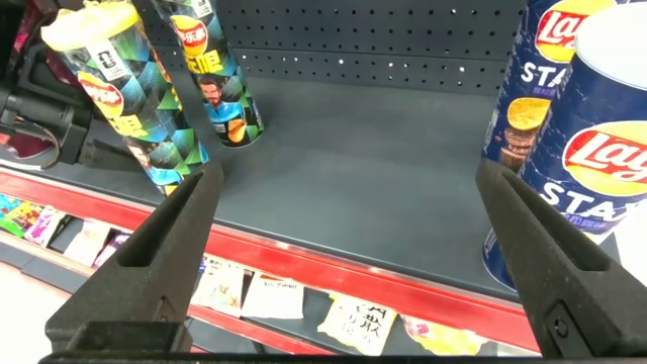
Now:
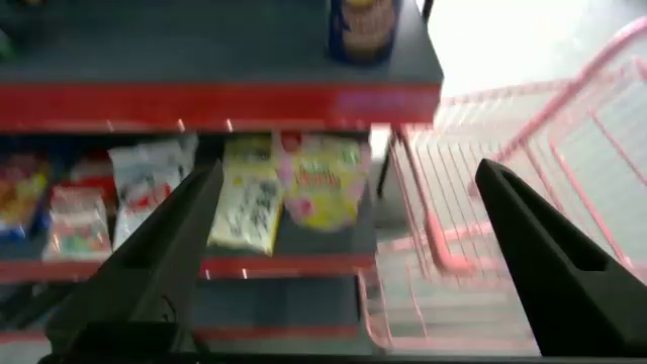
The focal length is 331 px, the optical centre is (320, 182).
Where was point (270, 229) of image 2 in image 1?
[381, 337]
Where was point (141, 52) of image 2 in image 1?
[308, 212]
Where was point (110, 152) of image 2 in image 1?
hidden
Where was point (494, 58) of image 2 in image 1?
out of view
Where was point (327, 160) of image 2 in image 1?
hidden
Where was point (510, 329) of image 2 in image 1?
out of view
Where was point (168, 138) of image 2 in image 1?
hidden
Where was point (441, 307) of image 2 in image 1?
out of view
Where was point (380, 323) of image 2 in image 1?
out of view
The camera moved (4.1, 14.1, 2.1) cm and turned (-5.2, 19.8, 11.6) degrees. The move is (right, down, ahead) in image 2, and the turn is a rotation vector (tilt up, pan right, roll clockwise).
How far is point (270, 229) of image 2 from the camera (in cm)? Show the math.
Match in image 1: (381, 337)
Lens distortion: small
Without the rotation = (381, 337) rotated by (5.2, -19.8, -11.6) degrees = (292, 296)
Parallax in y = 296 - 229 = 67 px
Pixels from centre = 296 - 182 = 114 px
Depth = (focal length · move down - pixels from centre · move ahead) / parallax = (331 · 14.1 - 114 · 2.1) / 67 = (4667.1 - 239.4) / 67 = 4427.7 / 67 = 66.1 cm
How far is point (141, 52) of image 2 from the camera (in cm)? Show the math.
Match in image 1: (308, 212)
Lens distortion: small
Without the rotation = (308, 212) rotated by (5.2, -19.8, -11.6) degrees = (192, 197)
Parallax in y = 197 - 52 = 145 px
Pixels from centre = 197 - 182 = 15 px
Depth = (focal length · move down - pixels from centre · move ahead) / parallax = (331 · 14.1 - 15 · 2.1) / 145 = (4667.1 - 31.5) / 145 = 4635.6 / 145 = 32.0 cm
